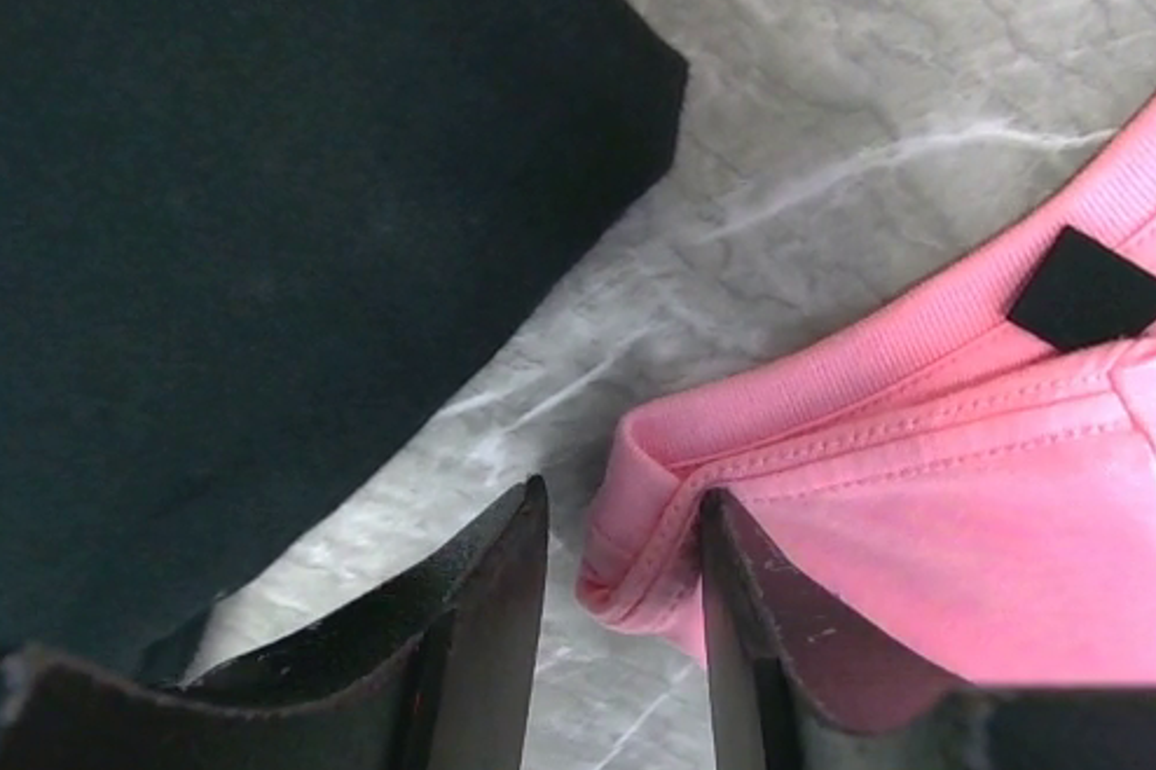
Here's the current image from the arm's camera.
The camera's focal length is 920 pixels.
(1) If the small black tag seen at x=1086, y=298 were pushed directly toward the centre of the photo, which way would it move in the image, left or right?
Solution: Left
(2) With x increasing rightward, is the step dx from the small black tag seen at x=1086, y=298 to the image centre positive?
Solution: No
